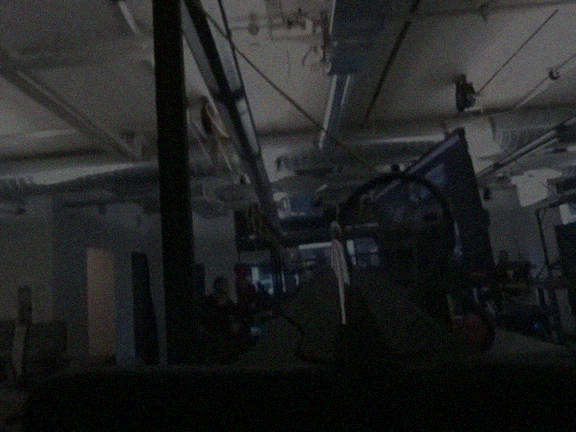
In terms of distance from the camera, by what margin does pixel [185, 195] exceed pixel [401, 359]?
I'd say 49 cm.
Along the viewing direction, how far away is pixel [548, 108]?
Somewhere near 396 cm.
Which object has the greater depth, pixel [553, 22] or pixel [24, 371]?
Looks like pixel [24, 371].
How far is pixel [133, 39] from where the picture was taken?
It's roughly 265 cm from the lens.
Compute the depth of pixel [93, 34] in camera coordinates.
Depth: 265 cm.
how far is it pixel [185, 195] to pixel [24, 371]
Just about 428 cm.
